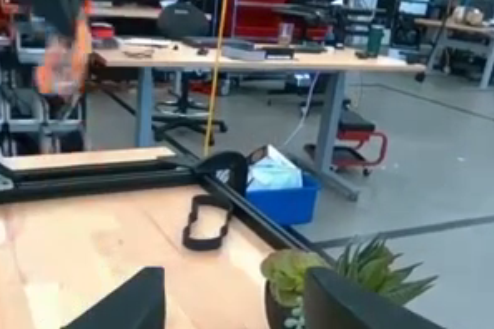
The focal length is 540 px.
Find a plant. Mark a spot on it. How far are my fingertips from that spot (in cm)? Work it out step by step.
Where the fingertips would meet: at (232, 287), depth: about 10.9 cm
Plant: at (365, 261), depth: about 43.0 cm
Ahead = object depth - fingertip depth = 43.0 - 10.9 = 32.1 cm
Right of the fingertips: about 13.7 cm
Down from the fingertips: about 3.4 cm
Straight-line distance = sqrt(ahead^2 + right^2 + down^2) = sqrt(32.1^2 + 13.7^2 + 3.4^2) = 35.1 cm
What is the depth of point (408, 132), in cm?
425.7
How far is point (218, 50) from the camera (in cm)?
248.0
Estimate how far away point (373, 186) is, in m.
3.139
